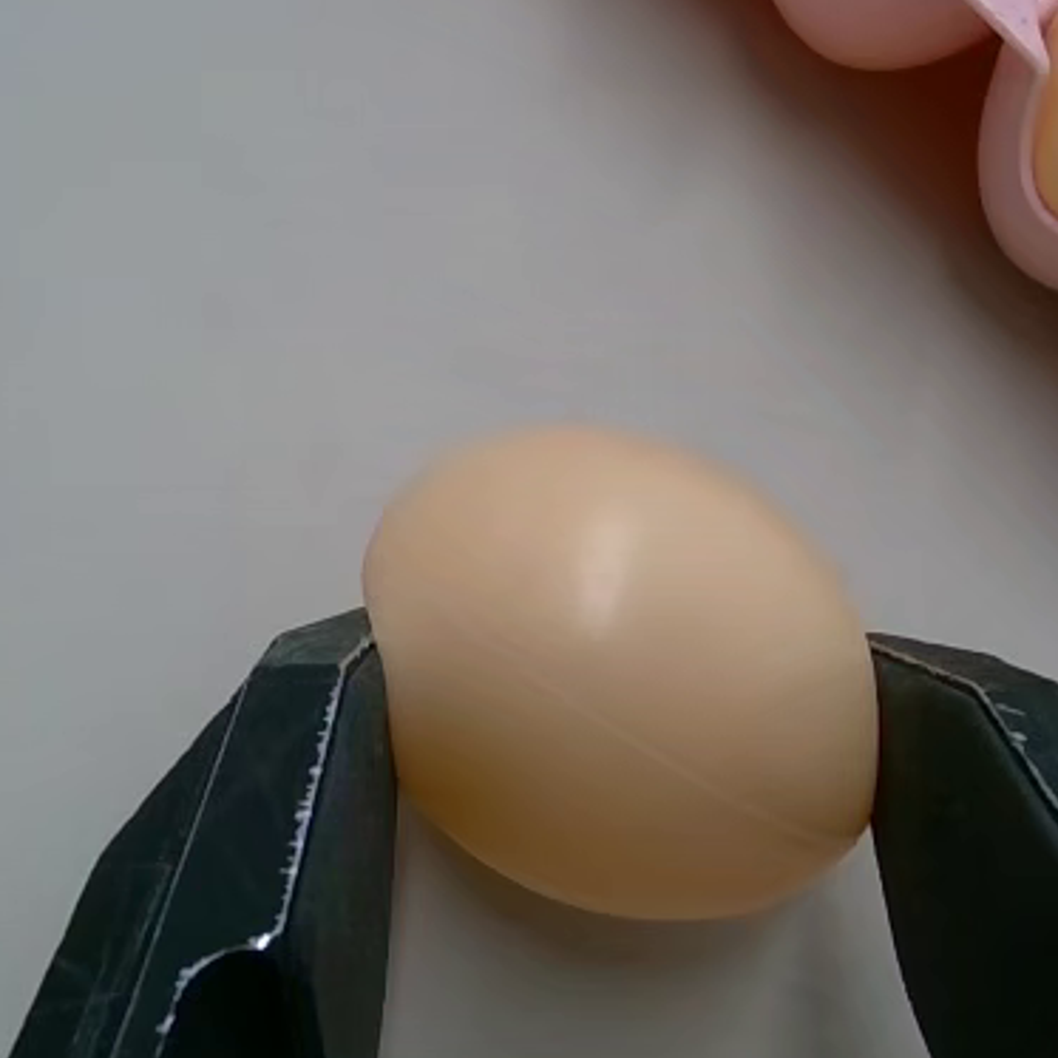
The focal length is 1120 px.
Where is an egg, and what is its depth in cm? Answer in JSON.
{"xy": [631, 667], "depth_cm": 8.1}
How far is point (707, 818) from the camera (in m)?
0.083
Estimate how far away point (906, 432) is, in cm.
13.5
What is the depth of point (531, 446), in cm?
9.2
